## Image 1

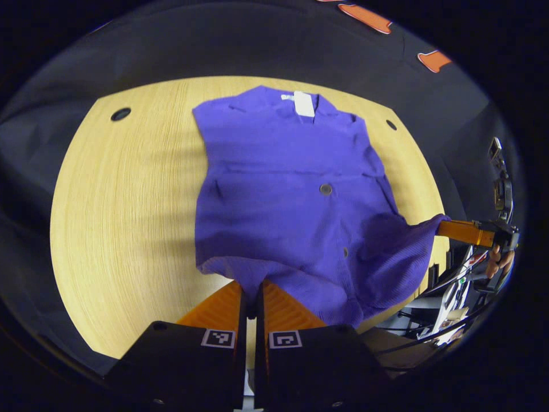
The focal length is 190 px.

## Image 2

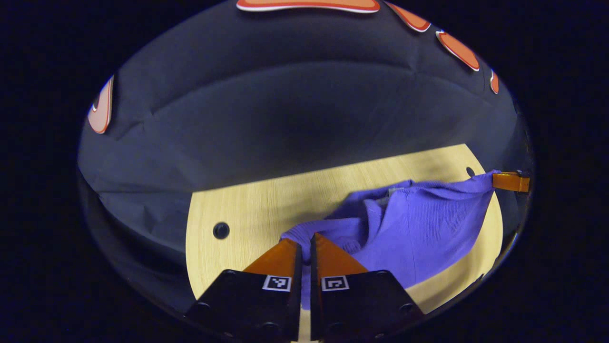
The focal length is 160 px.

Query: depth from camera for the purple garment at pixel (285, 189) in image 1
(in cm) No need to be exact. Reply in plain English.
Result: It's about 31 centimeters away.
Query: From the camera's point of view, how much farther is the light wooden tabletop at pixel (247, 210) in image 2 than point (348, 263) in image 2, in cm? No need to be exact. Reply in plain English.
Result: It's 28 centimeters farther away.
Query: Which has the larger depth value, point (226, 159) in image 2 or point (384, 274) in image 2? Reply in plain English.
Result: Point (226, 159) in image 2 is the farther one.
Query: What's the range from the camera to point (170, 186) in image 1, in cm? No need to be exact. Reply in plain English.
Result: It's 27 centimeters away.
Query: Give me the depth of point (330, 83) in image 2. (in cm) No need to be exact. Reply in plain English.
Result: Point (330, 83) in image 2 sits about 14 centimeters away.
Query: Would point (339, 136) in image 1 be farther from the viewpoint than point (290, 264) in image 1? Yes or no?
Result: yes
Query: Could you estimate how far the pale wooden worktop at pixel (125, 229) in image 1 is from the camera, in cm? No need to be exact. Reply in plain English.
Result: 22 centimeters from the camera.
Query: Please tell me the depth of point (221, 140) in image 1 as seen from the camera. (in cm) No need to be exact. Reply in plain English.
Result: About 31 centimeters from the camera.
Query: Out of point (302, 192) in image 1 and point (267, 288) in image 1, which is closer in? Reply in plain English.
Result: Point (267, 288) in image 1.
